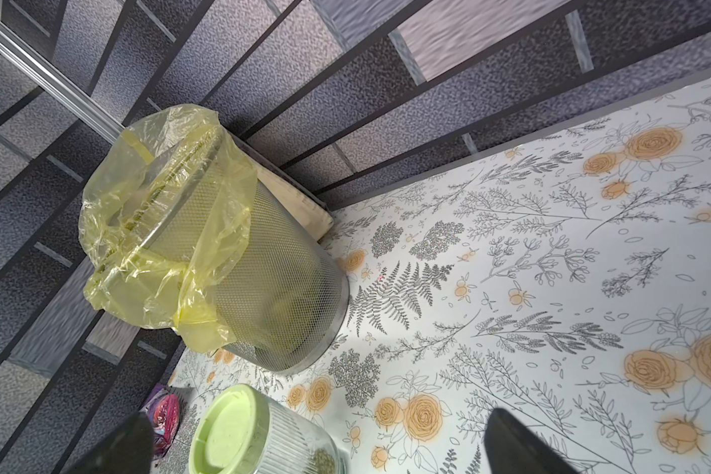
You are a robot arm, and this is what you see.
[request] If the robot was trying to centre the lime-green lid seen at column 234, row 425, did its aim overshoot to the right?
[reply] Yes
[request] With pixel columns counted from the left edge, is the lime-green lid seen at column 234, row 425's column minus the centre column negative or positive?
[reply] Negative
